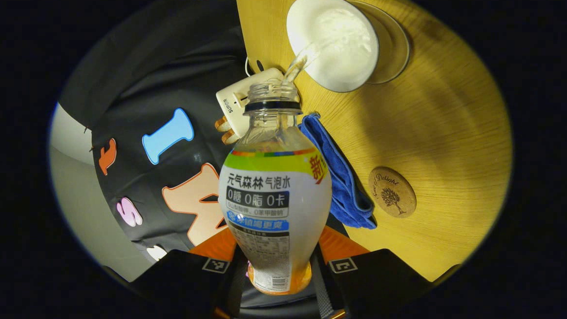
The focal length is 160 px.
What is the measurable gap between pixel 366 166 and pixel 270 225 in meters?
0.207

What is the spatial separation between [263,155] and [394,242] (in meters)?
0.352

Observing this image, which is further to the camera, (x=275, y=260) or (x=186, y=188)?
(x=186, y=188)

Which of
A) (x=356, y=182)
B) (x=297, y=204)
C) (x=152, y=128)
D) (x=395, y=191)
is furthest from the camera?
(x=152, y=128)

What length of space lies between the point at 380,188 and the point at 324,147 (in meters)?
0.133

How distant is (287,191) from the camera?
0.063 m

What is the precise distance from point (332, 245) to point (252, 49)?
52.2 centimetres

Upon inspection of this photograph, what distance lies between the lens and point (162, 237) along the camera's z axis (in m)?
0.508

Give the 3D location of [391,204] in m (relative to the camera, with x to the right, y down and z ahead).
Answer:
(0.159, 0.077, 0.182)

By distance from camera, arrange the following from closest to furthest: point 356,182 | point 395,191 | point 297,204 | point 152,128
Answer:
1. point 297,204
2. point 395,191
3. point 356,182
4. point 152,128

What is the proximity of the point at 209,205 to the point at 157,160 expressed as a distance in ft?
1.067

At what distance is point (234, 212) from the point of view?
6.7 centimetres

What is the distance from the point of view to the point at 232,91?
0.261m

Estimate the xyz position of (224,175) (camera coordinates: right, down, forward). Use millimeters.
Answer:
(-28, 9, 72)

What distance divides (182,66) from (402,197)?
0.823 m

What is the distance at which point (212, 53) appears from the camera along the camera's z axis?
490 mm

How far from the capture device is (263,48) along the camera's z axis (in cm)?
28.5

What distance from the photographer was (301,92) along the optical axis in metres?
0.283

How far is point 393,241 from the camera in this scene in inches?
8.88

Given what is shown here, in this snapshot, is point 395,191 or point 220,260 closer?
point 220,260

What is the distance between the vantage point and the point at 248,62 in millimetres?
466

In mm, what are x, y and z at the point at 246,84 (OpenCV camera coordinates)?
(-71, -166, 266)

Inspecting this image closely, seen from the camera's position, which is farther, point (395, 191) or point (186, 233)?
point (186, 233)
